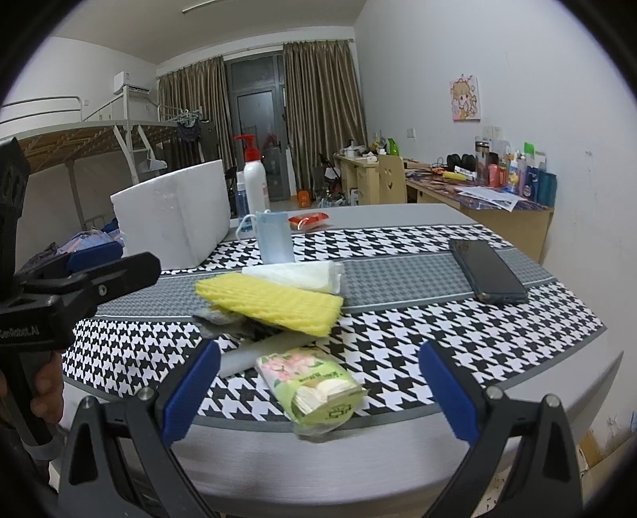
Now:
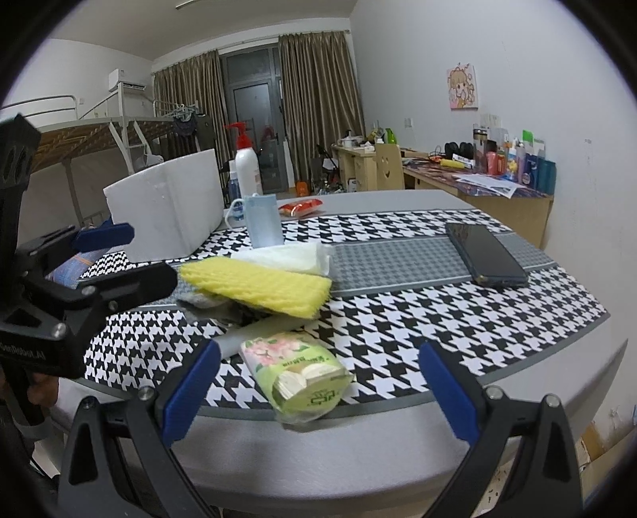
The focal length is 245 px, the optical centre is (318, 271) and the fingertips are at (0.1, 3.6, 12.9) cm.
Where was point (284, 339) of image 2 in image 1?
[298, 355]
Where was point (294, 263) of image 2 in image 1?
[306, 281]
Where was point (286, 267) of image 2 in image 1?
[298, 285]
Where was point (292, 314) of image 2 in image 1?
[309, 333]
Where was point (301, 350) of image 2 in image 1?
[316, 365]
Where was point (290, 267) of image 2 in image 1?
[302, 284]
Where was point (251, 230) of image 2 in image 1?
[262, 245]
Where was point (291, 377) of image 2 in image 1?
[309, 392]
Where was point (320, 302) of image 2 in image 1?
[334, 320]
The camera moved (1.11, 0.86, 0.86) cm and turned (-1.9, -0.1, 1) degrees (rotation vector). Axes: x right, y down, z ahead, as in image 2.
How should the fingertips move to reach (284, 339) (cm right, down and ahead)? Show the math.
In image 1: (298, 355)
Lens distortion: small
With the camera's turn undone = (298, 355) rotated by (1.9, 0.1, -1) degrees = (300, 346)
Parallax in x = 300 − 284 = 16 px
Pixels from centre = 300 − 318 = -18 px
Depth = (focal length × move right − pixels from centre × move ahead) / parallax = (245 × 1.11 − (-18) × 0.86) / 16 = (271.95 − (-15.48)) / 16 = 287.43 / 16 = 18.0 cm
Right of the camera ≈ -2.6 cm
Down from the camera ≈ 5.2 cm
From the fingertips = (right, down, depth) − fingertips = (-2.6, 5.2, 18.0) − (0.1, 3.6, 12.9) = (-2.7, 1.6, 5.1) cm
Between the fingers? no
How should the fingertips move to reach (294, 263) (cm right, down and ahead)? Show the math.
In image 1: (306, 281)
Lens distortion: small
With the camera's turn undone = (306, 281) rotated by (1.9, 0.1, -1) degrees = (307, 273)
Parallax in x = 307 − 294 = 13 px
Pixels from centre = 307 − 318 = -11 px
Depth = (focal length × move right − pixels from centre × move ahead) / parallax = (245 × 1.11 − (-11) × 0.86) / 13 = (271.95 − (-9.46)) / 13 = 281.41 / 13 = 21.6 cm
Right of the camera = (x − centre x) × depth / focal length = (294 − 318) × 21.6 / 245 = -2.1 cm
Down from the camera = (y − centre y) × depth / focal length = (263 − 271) × 21.6 / 245 = -0.7 cm
From the fingertips = (right, down, depth) − fingertips = (-2.1, -0.7, 21.6) − (0.1, 3.6, 12.9) = (-2.2, -4.3, 8.7) cm
Between the fingers? no
